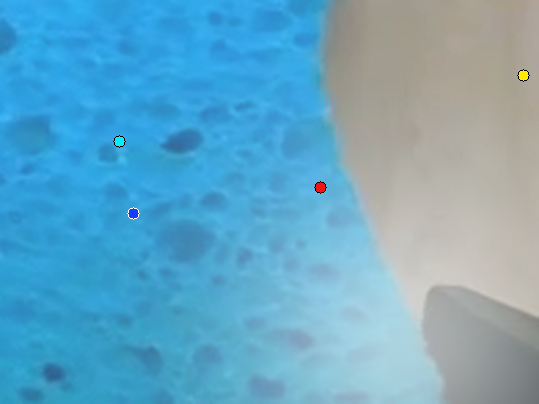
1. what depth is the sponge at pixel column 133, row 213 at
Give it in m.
about 0.103 m
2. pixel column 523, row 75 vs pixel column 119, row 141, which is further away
pixel column 523, row 75
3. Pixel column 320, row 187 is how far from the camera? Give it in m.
about 0.108 m
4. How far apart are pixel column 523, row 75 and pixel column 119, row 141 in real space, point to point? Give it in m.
about 0.061 m
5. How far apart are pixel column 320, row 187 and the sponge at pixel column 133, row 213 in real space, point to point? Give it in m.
about 0.022 m
